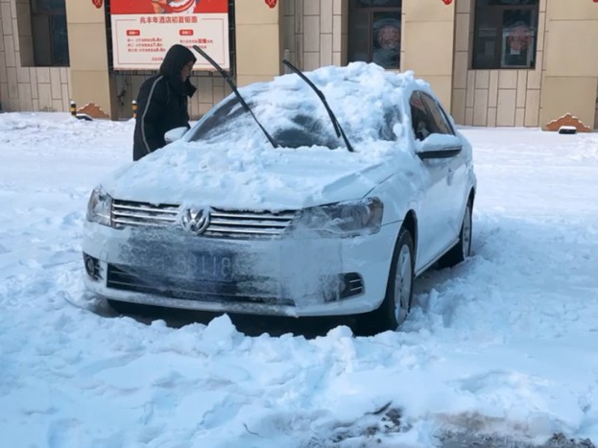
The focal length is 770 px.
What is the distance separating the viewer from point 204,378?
3659mm

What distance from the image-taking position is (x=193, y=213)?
163 inches

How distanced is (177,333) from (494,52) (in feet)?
45.4

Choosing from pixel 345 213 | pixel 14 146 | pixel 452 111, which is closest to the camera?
pixel 345 213

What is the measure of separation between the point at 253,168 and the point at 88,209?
1028 mm

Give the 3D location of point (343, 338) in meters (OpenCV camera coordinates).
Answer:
(0.23, 0.59, 4.00)

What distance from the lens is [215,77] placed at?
1752cm

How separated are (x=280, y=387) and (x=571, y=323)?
79.9 inches

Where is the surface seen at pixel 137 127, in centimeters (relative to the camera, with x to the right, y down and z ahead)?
(-127, -76, 607)

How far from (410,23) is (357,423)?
44.6 feet

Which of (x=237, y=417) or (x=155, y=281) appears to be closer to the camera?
(x=237, y=417)

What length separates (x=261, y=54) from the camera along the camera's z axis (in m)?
16.6

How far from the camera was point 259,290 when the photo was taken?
13.5 ft

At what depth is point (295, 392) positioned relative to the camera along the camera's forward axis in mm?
3523

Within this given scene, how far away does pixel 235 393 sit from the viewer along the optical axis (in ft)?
11.6

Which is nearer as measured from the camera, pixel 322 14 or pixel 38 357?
pixel 38 357

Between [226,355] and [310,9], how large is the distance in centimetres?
1393

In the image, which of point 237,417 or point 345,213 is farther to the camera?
point 345,213

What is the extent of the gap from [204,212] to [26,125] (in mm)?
13486

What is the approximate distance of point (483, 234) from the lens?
735cm

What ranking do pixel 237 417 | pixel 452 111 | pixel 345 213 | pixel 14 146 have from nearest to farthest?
pixel 237 417
pixel 345 213
pixel 14 146
pixel 452 111

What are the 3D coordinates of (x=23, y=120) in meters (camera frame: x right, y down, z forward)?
(-6.09, -2.29, 17.08)

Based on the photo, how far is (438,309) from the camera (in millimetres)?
4896
